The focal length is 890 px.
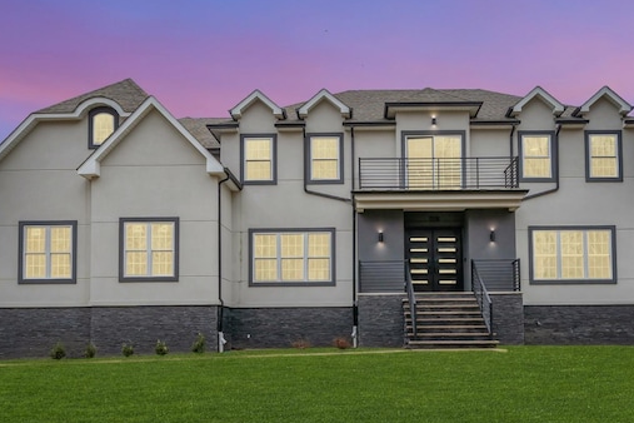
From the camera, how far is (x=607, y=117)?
28055 millimetres

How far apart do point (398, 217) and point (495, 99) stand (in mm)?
5863

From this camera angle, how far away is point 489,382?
16107 mm

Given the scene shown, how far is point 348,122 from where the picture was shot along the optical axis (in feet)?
92.0

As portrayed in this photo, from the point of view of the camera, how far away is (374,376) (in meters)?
17.0

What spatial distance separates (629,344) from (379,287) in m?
7.82

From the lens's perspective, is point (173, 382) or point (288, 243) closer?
point (173, 382)

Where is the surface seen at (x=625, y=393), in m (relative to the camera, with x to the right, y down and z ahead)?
(5.11, 3.01, 14.72)

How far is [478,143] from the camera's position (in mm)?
28169

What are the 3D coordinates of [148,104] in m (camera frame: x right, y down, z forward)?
(-4.82, -3.06, 25.42)

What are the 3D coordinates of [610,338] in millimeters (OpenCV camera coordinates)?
(9029, 3899, 27327)

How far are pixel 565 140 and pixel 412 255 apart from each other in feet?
19.9

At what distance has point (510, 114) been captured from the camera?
27971mm

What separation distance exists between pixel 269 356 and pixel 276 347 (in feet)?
21.0

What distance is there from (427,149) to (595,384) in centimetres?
1332

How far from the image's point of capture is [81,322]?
86.6 feet

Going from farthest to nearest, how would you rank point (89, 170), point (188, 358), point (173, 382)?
point (89, 170)
point (188, 358)
point (173, 382)

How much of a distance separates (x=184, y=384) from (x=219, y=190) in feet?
33.5

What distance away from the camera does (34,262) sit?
26.8 metres

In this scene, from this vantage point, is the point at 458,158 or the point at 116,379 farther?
the point at 458,158

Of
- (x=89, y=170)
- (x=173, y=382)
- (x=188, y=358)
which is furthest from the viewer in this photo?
(x=89, y=170)

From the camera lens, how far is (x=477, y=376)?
1689cm
